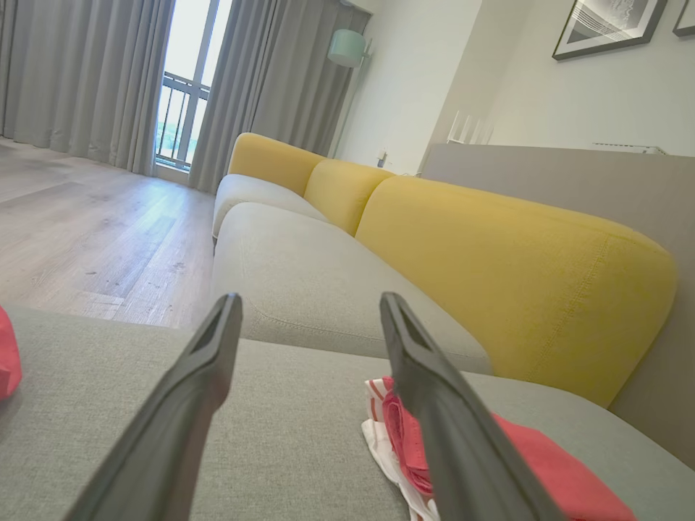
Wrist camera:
The distance between the camera and point column 77, row 19 comes out to 2.69 m.
Depth-wise, of point column 309, row 179 and point column 144, row 205, the nearer is point column 144, row 205.
The distance from the camera to point column 310, row 198 is 2.59 m.
Point column 606, row 430 has a depth from the camera of 0.52 m.
A straight line from point column 77, row 19 to point column 309, row 179 would be 2.37 m long.
The distance between the camera and point column 292, row 306 comes out to 0.62 m.
The distance from the camera to point column 414, row 144 is 2.11 m.
